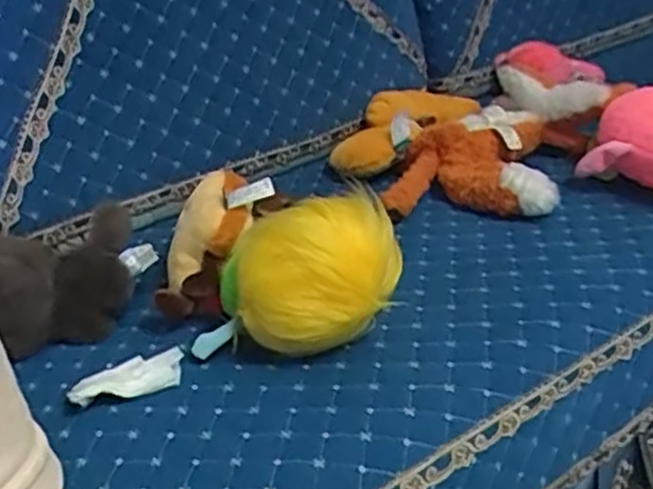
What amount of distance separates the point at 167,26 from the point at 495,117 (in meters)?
0.437

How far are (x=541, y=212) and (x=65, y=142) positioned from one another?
0.562 metres

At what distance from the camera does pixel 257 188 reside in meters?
0.764

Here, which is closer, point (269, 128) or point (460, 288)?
point (460, 288)

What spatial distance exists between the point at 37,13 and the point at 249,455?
55.3 centimetres

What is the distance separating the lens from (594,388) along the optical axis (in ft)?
2.287

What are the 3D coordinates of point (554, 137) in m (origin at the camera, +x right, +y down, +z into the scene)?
(0.322, -0.151, 1.042)

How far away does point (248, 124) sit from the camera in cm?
101.1

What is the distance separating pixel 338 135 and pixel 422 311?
16.36 inches

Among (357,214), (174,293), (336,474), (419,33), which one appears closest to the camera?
(336,474)

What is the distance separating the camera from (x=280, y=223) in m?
0.670

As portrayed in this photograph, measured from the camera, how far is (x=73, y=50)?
87.4cm

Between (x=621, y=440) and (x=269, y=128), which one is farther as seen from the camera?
(x=269, y=128)

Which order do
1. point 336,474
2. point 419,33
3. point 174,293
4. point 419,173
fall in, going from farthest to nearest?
point 419,33, point 419,173, point 174,293, point 336,474

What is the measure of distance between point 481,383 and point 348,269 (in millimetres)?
156

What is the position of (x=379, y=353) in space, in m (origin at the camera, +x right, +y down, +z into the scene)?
(0.050, 0.102, 0.698)

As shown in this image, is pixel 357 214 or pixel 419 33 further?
pixel 419 33

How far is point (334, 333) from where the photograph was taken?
668mm

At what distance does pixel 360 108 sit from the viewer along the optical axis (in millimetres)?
1100

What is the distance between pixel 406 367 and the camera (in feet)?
2.229

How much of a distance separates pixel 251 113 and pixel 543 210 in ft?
1.329

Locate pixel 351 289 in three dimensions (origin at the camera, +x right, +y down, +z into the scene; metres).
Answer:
(0.022, 0.039, 0.651)

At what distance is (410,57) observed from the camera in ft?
3.791
